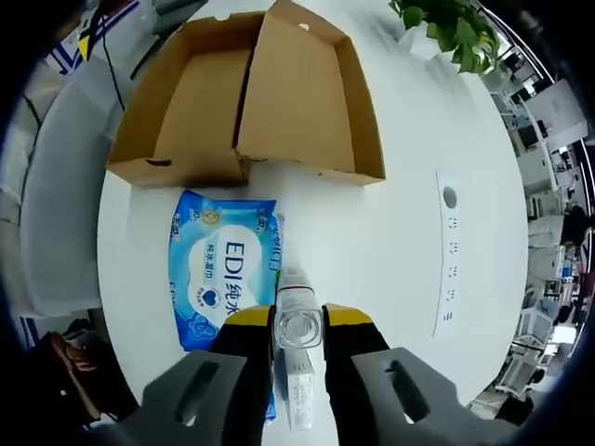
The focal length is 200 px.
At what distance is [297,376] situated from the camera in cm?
15.0

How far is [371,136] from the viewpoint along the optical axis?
21.5 cm

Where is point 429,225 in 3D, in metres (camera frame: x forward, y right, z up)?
(0.254, 0.201, -0.009)

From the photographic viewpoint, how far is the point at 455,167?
0.914 ft

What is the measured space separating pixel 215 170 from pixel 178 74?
0.254 meters

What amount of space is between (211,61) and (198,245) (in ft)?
1.080

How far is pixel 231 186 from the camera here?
0.225m

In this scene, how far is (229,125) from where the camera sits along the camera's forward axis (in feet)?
0.765

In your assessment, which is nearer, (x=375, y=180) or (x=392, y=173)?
(x=375, y=180)

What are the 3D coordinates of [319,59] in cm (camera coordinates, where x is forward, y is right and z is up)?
(22.7, 3.2, 24.7)

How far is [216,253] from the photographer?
177mm

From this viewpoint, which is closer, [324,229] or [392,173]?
[324,229]

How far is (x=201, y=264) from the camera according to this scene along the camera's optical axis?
17.2 cm

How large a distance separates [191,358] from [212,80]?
1.163 feet

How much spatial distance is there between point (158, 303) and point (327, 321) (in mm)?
238

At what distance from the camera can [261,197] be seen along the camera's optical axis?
230 millimetres

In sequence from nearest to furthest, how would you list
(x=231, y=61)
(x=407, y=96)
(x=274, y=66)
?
(x=274, y=66) < (x=231, y=61) < (x=407, y=96)
